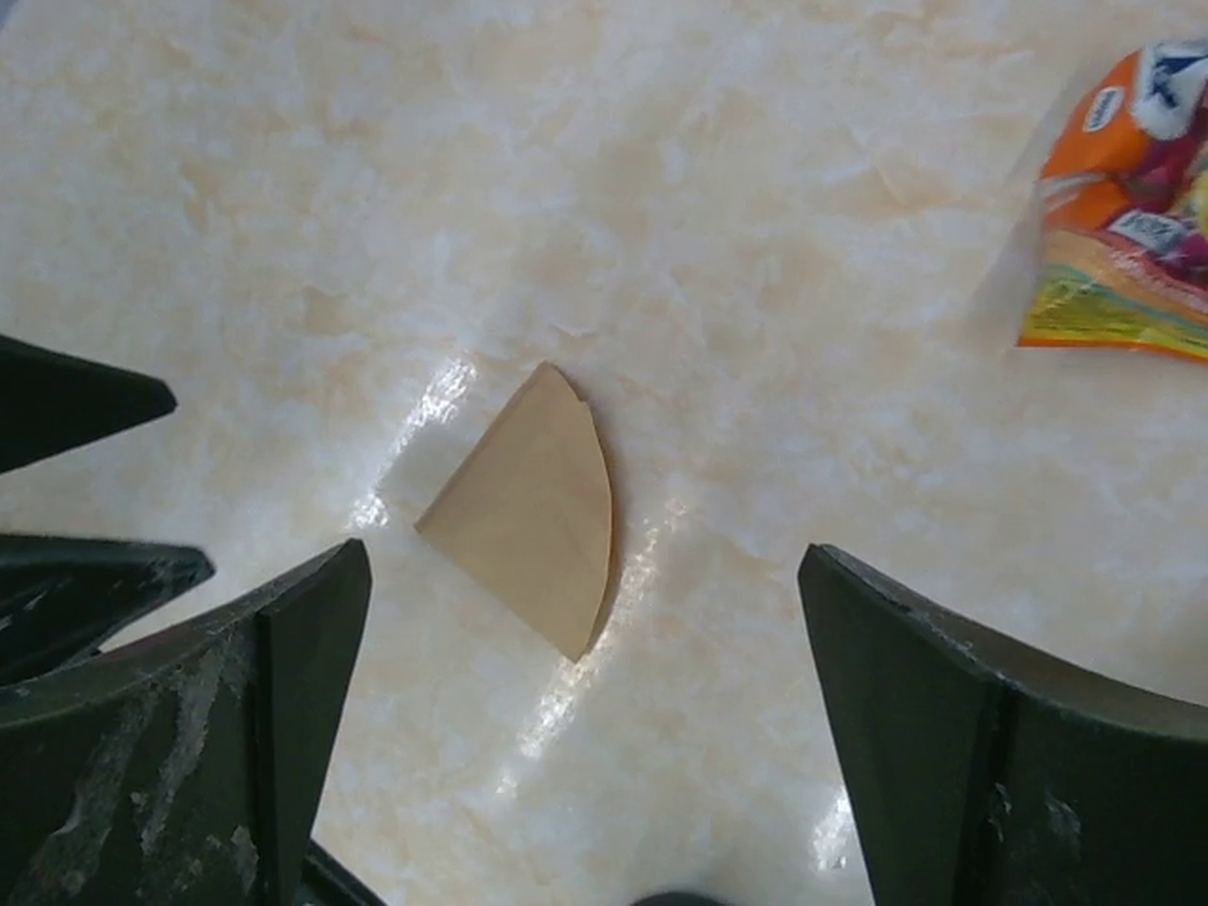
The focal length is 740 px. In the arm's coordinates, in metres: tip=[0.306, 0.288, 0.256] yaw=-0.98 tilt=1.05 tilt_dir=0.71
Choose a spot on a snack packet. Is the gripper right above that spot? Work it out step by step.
Snack packet: pixel (1125, 170)
Going straight down, the gripper lands at: (681, 574)
Offset right in the image ~ 0.191 m
Offset up in the image ~ 0.164 m
Image right, in the arm's axes = (cos(yaw), sin(yaw)) = (cos(-0.98), sin(-0.98)) = (0.557, -0.830)
Image up, in the arm's axes = (-sin(yaw), cos(yaw)) = (0.830, 0.557)
Move = offset right * image right + offset up * image up = 0.191 * (0.557, -0.830) + 0.164 * (0.830, 0.557) = (0.243, -0.067) m
New position = tip + move = (0.306, 0.288) + (0.243, -0.067) = (0.549, 0.221) m
Length of the move = sqrt(0.243**2 + (-0.067)**2) = 0.252 m
Lined up (within 0.02 m)? 0.252 >= 0.02, so no
